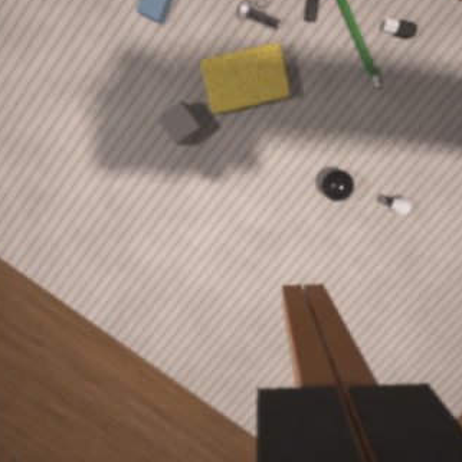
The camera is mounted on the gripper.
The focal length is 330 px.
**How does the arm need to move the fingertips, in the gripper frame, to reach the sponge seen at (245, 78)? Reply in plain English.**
Estimate: 3.5 centimetres to the left, 16.0 centimetres up and 23.6 centimetres forward.

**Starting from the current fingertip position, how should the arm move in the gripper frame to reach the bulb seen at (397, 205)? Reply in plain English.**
Go 14.8 centimetres to the right, 1.4 centimetres up and 25.0 centimetres forward.

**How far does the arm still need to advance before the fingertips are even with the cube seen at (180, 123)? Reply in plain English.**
Approx. 22.9 centimetres.

